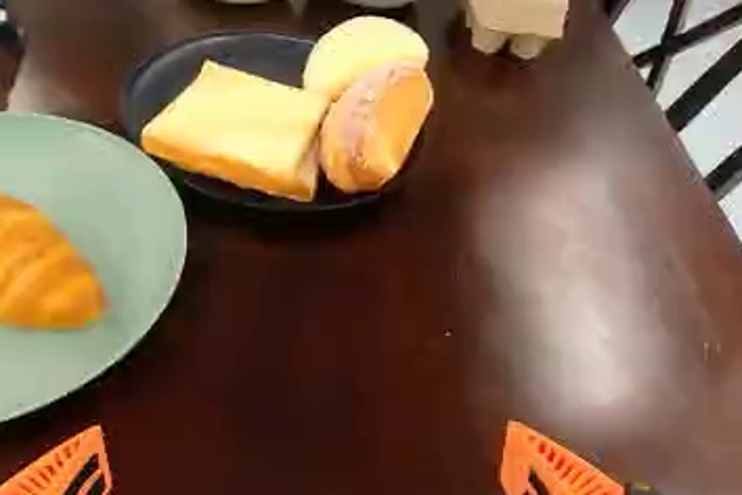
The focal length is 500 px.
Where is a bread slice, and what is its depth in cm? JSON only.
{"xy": [239, 128], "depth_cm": 35.8}
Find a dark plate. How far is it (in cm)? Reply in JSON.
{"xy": [273, 55], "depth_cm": 48.3}
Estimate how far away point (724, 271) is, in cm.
39.3
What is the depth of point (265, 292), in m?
0.325
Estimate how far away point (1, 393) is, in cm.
25.3
